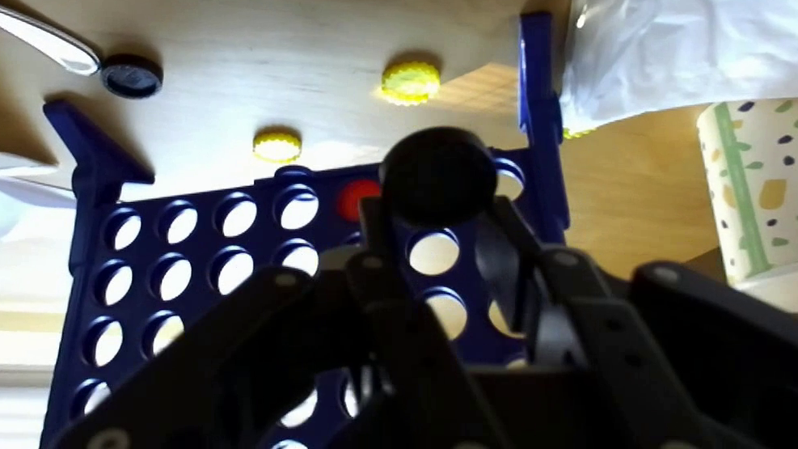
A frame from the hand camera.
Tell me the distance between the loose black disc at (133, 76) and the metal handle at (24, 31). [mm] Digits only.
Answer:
54
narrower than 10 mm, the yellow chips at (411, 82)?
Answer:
No.
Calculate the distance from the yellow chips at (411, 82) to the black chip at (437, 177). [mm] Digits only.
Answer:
158
